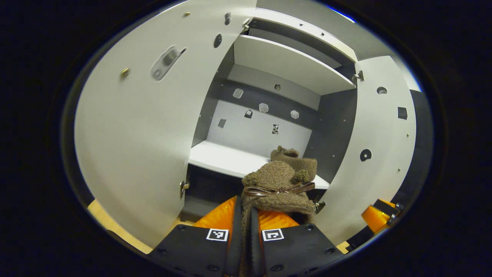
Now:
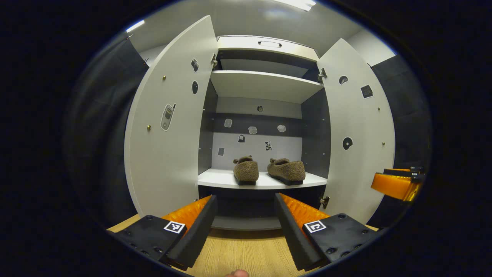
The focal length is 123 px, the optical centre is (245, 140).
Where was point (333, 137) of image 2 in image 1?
[352, 144]
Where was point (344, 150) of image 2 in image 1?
[359, 161]
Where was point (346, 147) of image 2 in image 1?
[362, 158]
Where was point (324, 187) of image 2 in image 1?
[324, 191]
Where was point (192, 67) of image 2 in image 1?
[224, 19]
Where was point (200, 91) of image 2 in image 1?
[221, 48]
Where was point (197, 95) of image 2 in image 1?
[216, 51]
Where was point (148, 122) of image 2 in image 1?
[129, 65]
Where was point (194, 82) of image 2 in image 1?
[219, 35]
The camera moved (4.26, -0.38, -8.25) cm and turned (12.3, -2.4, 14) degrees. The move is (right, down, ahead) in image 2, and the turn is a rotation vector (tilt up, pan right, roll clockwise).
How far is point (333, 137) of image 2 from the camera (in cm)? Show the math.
In image 1: (352, 144)
Lens distortion: too large to triangulate
Depth ~ 37.4 cm
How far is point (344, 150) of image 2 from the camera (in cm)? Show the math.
In image 1: (359, 161)
Lens distortion: too large to triangulate
Depth ~ 31.1 cm
